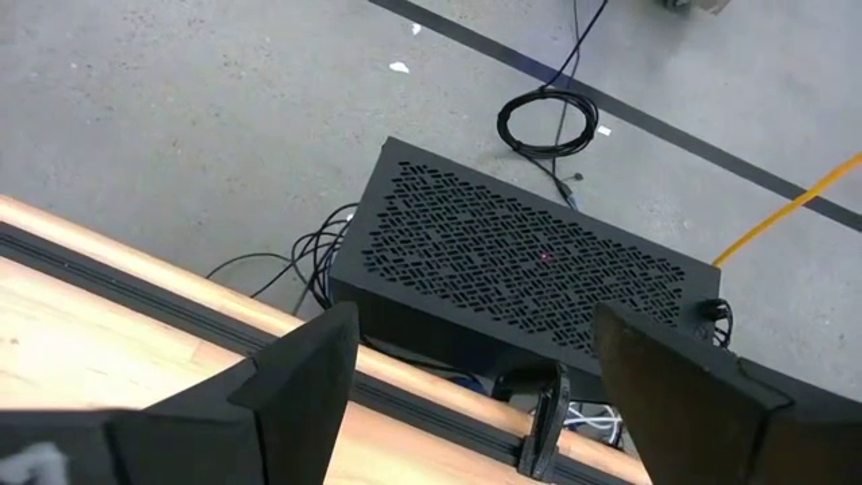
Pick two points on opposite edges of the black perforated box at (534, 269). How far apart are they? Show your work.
Actual size ≈ 31.5 cm
Edge pixels: (491, 377), (560, 205)
Size in pixels = √((560 − 491)² + (377 − 205)²) = 185 px
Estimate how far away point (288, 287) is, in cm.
116.4
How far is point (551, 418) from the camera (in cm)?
29.2
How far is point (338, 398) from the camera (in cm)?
9.0
